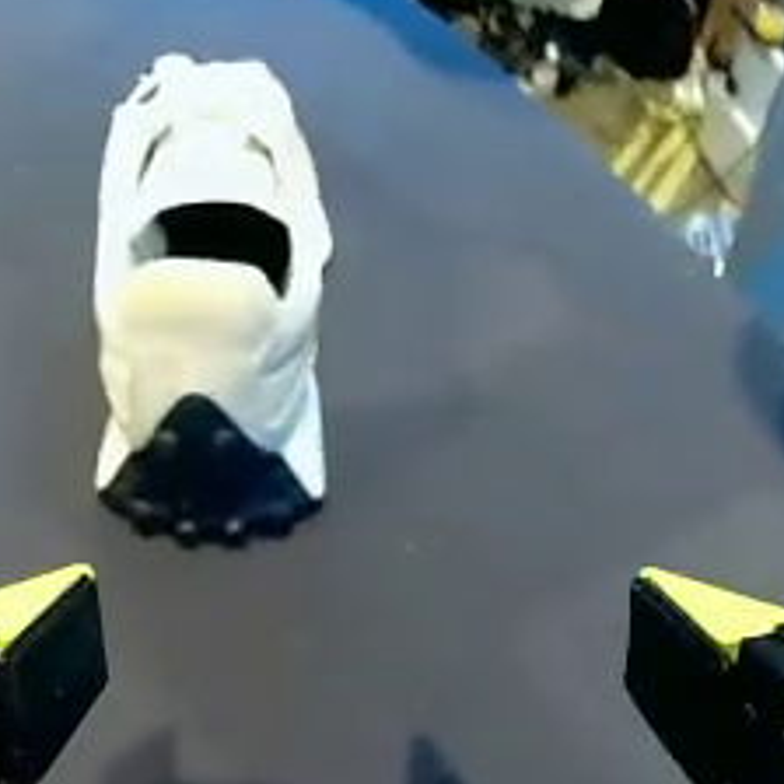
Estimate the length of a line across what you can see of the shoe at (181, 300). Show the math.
Real size ≈ 7.5 cm
Endpoints: (95, 298), (315, 304)
Size in pixels = √((315 - 95)² + (304 - 298)²) = 220 px
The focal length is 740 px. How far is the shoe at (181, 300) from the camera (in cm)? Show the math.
Distance from the camera = focal length · real size / size in pixels = 740 · 7.5 / 220 = 25.2 cm
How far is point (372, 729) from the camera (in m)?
0.234
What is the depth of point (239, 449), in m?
0.244
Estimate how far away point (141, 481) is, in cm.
26.2
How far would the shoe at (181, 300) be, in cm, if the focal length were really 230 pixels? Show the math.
Distance from the camera = focal length · real size / size in pixels = 230 · 7.5 / 220 = 7.8 cm
